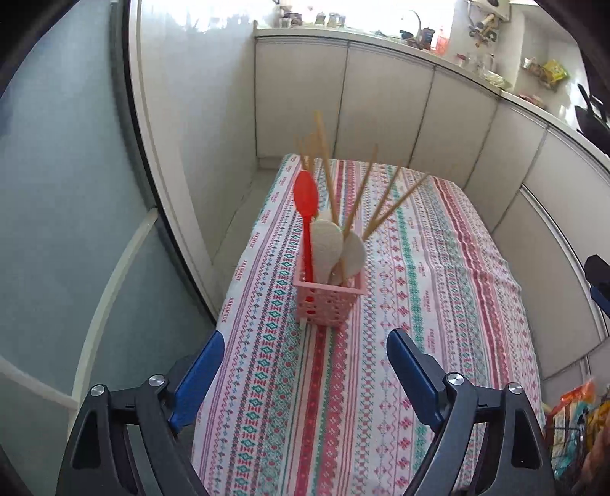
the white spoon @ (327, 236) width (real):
3.4 cm.
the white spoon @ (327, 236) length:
6.4 cm.
